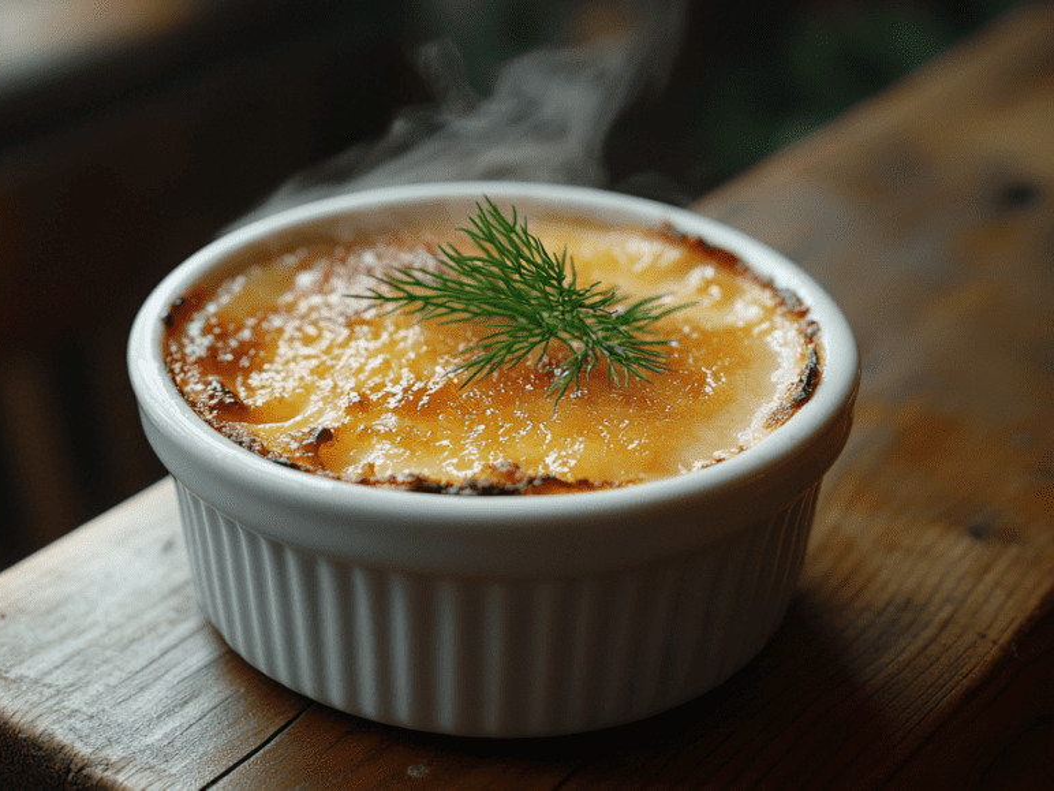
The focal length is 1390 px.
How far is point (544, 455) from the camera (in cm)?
18.3
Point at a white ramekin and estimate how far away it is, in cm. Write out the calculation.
Location: (492, 558)
Edges: (184, 518), (806, 547)
Size in pixels = √((806 - 184)² + (547 - 518)²) = 623 px
Real size ≈ 8.0 cm
Distance from the camera = focal length × real size / size in pixels = 1390 × 8.0 / 623 = 17.8 cm
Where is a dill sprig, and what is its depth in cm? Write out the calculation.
Location: (531, 308)
Edges: (397, 269), (665, 353)
Size in pixels = √((665 - 397)² + (353 - 269)²) = 281 px
Real size ≈ 4.1 cm
Distance from the camera = focal length × real size / size in pixels = 1390 × 4.1 / 281 = 20.3 cm
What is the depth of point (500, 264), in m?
0.207
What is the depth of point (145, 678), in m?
0.201
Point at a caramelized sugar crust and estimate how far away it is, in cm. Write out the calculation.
Location: (507, 420)
Edges: (171, 370), (819, 370)
Size in pixels = 819 - 171 = 648 px
Real size ≈ 9.2 cm
Distance from the camera = focal length × real size / size in pixels = 1390 × 9.2 / 648 = 19.7 cm
